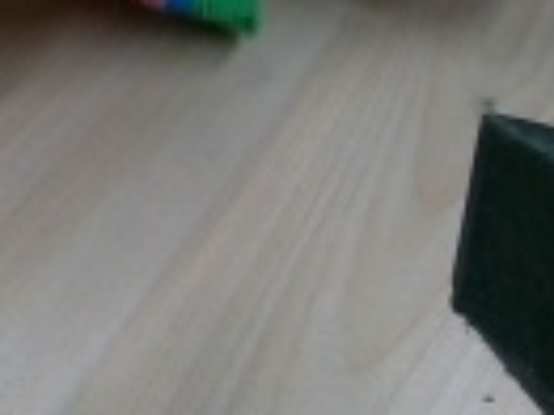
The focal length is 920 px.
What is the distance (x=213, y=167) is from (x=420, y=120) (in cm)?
5.2

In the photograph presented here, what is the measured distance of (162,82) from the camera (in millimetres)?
205

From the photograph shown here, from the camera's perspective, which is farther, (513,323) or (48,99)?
(48,99)

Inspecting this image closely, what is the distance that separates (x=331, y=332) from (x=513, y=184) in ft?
0.297

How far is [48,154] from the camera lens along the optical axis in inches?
7.30

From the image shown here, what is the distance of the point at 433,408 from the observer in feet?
0.591

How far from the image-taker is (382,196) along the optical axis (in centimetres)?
20.5

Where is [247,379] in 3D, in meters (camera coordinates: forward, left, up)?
(0.172, 0.006, -0.030)

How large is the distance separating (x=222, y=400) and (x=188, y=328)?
0.014m

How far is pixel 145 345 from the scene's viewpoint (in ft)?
0.555

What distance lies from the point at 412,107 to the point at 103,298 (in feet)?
0.292

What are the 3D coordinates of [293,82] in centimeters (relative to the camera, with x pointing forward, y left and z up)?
(21.6, -0.3, 2.9)

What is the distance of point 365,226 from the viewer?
0.199 metres

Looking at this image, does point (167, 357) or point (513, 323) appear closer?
point (513, 323)

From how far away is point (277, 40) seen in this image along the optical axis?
0.222 meters

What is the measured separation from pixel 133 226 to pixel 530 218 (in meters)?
0.101

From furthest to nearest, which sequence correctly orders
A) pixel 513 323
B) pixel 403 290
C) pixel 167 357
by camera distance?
pixel 403 290 > pixel 167 357 > pixel 513 323

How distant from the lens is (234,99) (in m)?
0.208

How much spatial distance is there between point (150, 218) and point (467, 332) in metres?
0.063

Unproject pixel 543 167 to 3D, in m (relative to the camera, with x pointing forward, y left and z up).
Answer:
(0.092, -0.023, 0.004)

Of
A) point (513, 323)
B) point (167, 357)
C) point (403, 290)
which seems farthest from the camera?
point (403, 290)

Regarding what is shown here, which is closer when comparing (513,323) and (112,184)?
(513,323)

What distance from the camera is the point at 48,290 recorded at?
16.9cm
